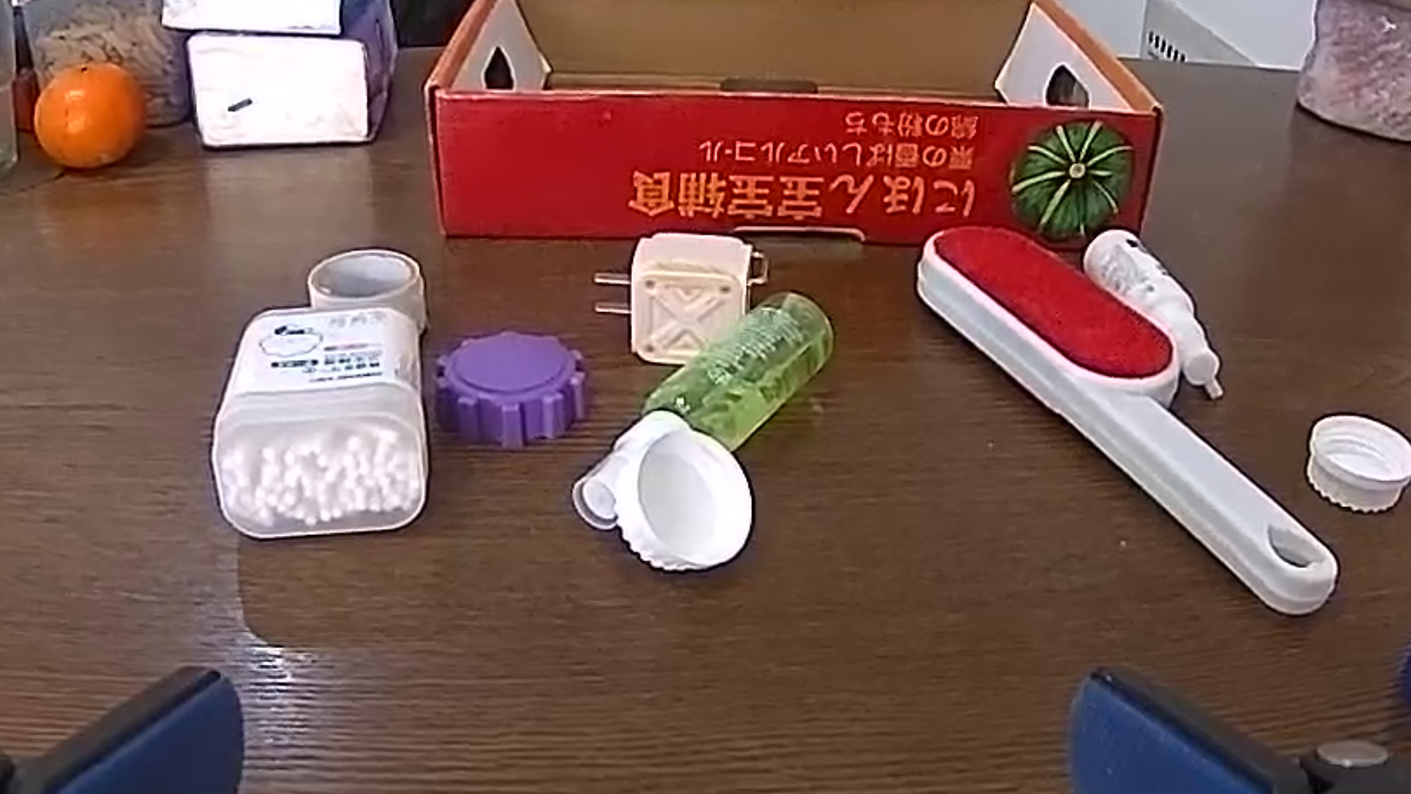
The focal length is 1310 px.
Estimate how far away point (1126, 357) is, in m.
0.448
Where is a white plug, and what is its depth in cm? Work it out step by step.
Location: (689, 293)
Edges: (630, 330), (740, 239)
Apparent size = sqrt((740 - 630)^2 + (330 - 239)^2) = 143 px
Actual size: about 5.4 cm
Distance from the camera = focal length * actual size / apparent size = 1310 * 5.4 / 143 = 49.5 cm
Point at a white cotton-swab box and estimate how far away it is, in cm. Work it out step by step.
Location: (322, 417)
Edges: (214, 425), (424, 420)
Apparent size = sqrt((424 - 214)^2 + (425 - 420)^2) = 210 px
Actual size: about 6.5 cm
Distance from the camera = focal length * actual size / apparent size = 1310 * 6.5 / 210 = 40.5 cm
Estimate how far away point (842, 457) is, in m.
0.444
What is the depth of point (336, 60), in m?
0.675
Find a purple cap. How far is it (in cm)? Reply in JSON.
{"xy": [510, 387], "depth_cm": 44.5}
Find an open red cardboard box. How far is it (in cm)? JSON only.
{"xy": [789, 190], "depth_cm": 57.5}
